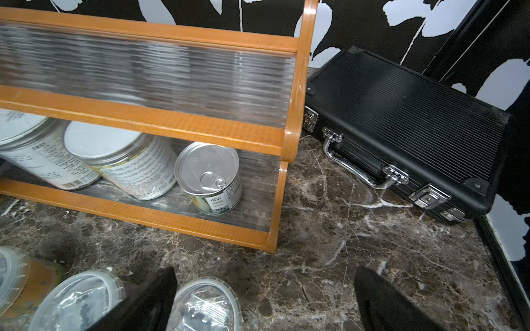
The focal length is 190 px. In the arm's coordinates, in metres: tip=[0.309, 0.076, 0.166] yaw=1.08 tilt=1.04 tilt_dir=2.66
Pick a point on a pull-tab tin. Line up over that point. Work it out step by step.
Pull-tab tin: pixel (210, 178)
Where the gripper would land: (264, 289)
Error right in the image ~ -0.061 m
Error up in the image ~ 0.098 m
Image right, in the arm's axes = (cos(yaw), sin(yaw)) = (cos(1.08), sin(1.08)) = (0.471, 0.882)
Image up, in the arm's axes = (-sin(yaw), cos(yaw)) = (-0.882, 0.471)
Move = error right * image right + error up * image up = -0.061 * (0.471, 0.882) + 0.098 * (-0.882, 0.471) = (-0.115, -0.008) m
New position = tip + move = (0.309, 0.076) + (-0.115, -0.008) = (0.194, 0.068) m
Length of the move = sqrt((-0.115)**2 + (-0.008)**2) = 0.115 m
Lined up before moving (within 0.02 m)? 0.115 >= 0.02, so no
